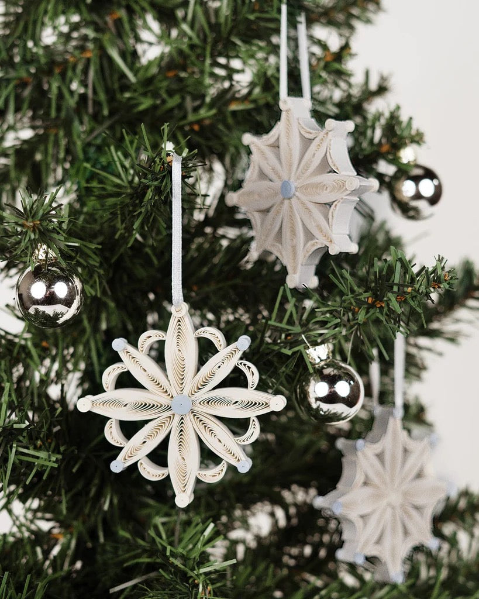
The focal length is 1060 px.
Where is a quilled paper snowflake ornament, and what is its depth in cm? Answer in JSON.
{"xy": [182, 396], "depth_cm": 45.5}
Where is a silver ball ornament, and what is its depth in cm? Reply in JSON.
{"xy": [329, 391], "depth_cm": 46.9}
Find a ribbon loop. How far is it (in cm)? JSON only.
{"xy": [176, 231], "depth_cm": 44.9}
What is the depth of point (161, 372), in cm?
46.0
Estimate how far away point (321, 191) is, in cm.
47.1
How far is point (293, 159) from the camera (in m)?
0.483
